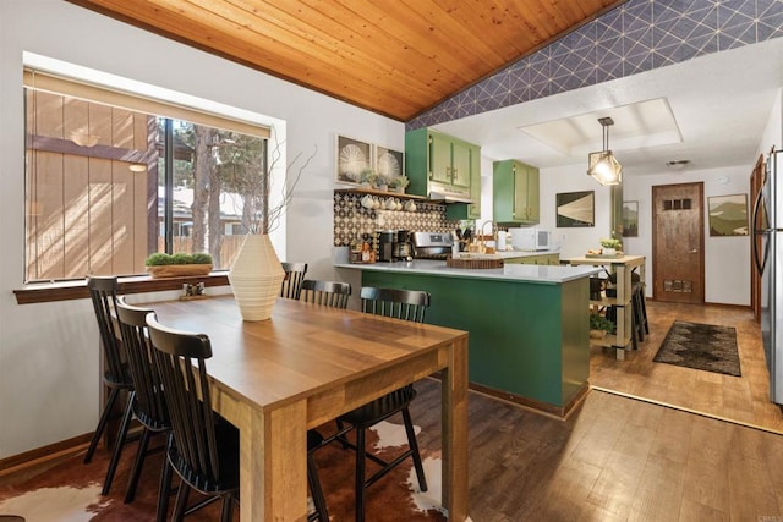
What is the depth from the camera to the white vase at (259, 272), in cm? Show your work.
Edges: (244, 238), (270, 318)
Real size parallel to the image plane: about 37.8 cm
Size in the image = sqrt((270 - 244)^2 + (318 - 238)^2) = 84 px
Focal length: about 380 px
Distance from the camera = focal length * real size / size in the image = 380 * 37.8 / 84 = 171.0 cm
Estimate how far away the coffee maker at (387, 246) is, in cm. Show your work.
Edges: (387, 231), (387, 261)
Real size parallel to the image plane: about 30.2 cm
Size in the image = 261 - 231 = 30 px
Distance from the camera = focal length * real size / size in the image = 380 * 30.2 / 30 = 382.5 cm
